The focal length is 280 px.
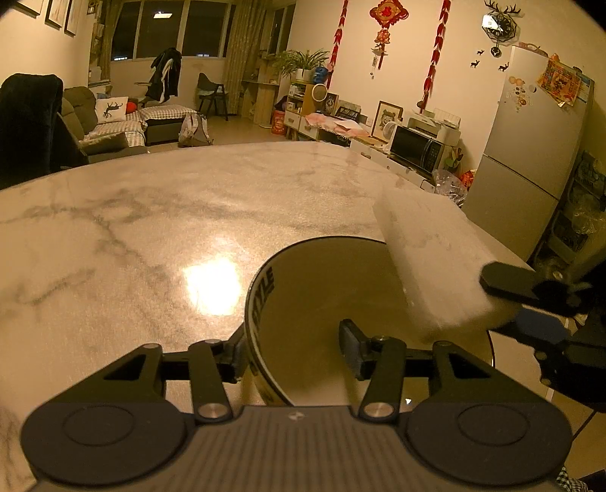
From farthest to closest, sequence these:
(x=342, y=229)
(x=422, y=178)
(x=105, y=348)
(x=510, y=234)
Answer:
(x=422, y=178)
(x=510, y=234)
(x=342, y=229)
(x=105, y=348)

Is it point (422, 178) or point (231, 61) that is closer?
point (422, 178)

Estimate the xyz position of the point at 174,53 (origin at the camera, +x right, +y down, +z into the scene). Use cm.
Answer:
(-156.4, -268.8, 255.3)

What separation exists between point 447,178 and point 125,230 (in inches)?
86.00

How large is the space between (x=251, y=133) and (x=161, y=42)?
2231 mm

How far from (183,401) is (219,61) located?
5.02 meters

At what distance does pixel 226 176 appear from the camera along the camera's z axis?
1.251ft

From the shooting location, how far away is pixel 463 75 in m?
1.84

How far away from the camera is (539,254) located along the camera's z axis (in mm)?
1321

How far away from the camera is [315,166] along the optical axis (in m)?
0.47

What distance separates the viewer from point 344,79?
2.87 meters

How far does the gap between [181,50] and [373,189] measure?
15.285 ft

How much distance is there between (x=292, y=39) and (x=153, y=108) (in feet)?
7.59

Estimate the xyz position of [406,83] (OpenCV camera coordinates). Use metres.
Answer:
(1.120, -1.880, 2.317)

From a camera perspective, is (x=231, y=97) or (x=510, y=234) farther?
(x=231, y=97)

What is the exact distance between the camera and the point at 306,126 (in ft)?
10.34

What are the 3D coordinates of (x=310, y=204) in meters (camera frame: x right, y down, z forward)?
(0.016, -0.078, 0.355)

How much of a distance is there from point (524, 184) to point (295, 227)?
180.7cm

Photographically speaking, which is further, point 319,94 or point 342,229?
point 319,94

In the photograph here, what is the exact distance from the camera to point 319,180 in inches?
16.66

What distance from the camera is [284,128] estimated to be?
11.851 ft

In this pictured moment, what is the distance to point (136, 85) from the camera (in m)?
2.99

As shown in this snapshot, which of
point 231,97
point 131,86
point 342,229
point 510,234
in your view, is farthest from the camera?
point 231,97
